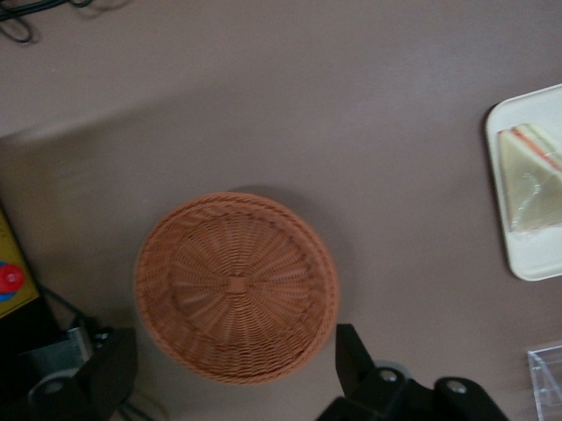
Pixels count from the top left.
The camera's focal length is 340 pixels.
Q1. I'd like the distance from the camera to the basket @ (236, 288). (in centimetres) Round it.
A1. Approx. 52 cm

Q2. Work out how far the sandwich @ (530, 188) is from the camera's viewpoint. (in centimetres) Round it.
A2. Approx. 48 cm

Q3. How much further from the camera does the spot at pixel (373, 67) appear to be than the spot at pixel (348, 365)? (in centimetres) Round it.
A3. Approx. 34 cm

